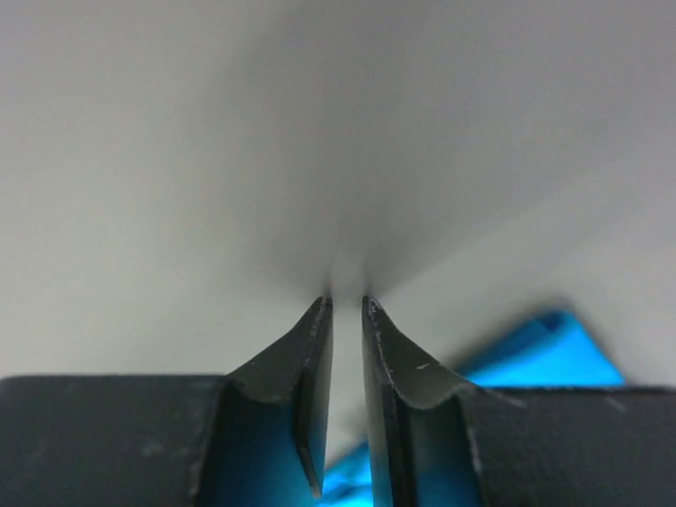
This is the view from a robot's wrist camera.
In camera coordinates, the blue shirt at <549, 349> has a depth of 16cm.
In camera coordinates, pixel <280, 320> has a depth of 16cm.
In camera coordinates, pixel <638, 235> has a depth of 14cm.
In camera coordinates, pixel <24, 40> has a depth of 11cm.
In camera coordinates, pixel <451, 61> has a depth of 12cm.
In camera coordinates, pixel <116, 94> has a depth of 12cm.
Looking through the camera, pixel <31, 219> is about 14cm away.
